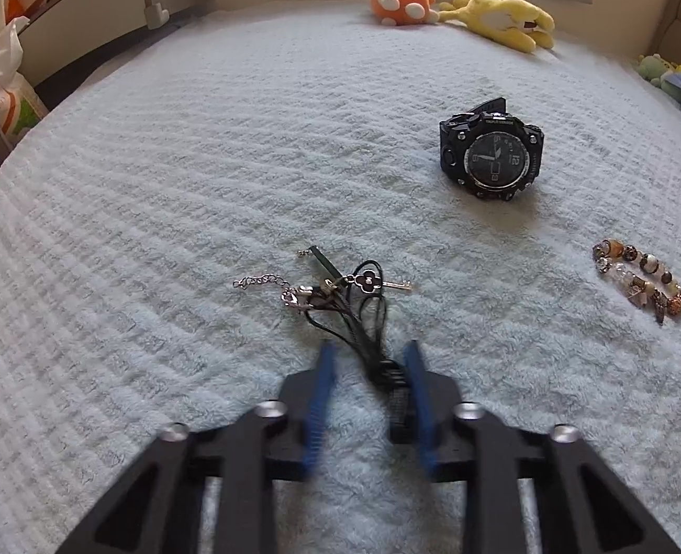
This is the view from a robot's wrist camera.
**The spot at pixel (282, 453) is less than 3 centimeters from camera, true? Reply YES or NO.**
NO

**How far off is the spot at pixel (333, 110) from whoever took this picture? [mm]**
It's 229 millimeters away.

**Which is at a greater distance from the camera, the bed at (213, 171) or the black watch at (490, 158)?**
It's the bed.

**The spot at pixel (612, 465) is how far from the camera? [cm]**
I'd say 8 centimeters.

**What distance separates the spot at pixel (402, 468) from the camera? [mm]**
It's roughly 96 millimeters from the lens.

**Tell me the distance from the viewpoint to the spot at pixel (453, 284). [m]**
Roughly 0.14 meters from the viewpoint.

